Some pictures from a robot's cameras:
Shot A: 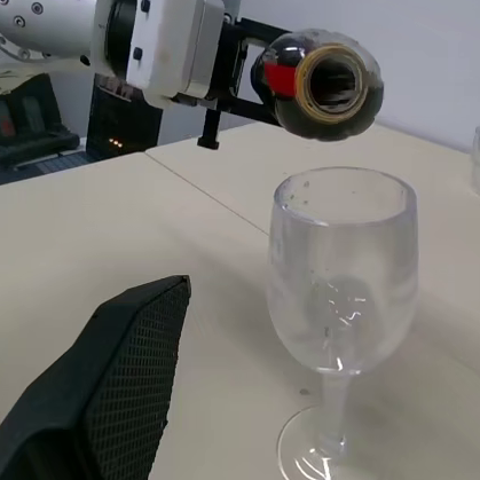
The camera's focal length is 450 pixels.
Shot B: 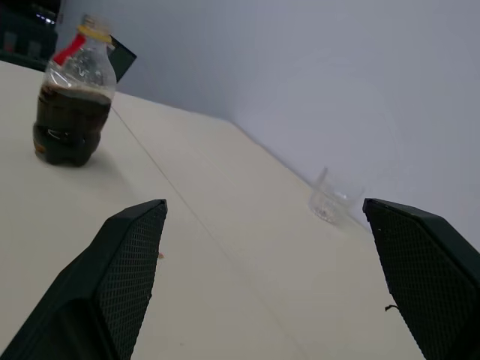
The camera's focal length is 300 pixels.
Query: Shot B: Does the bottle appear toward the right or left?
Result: left
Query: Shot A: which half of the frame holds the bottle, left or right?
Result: right
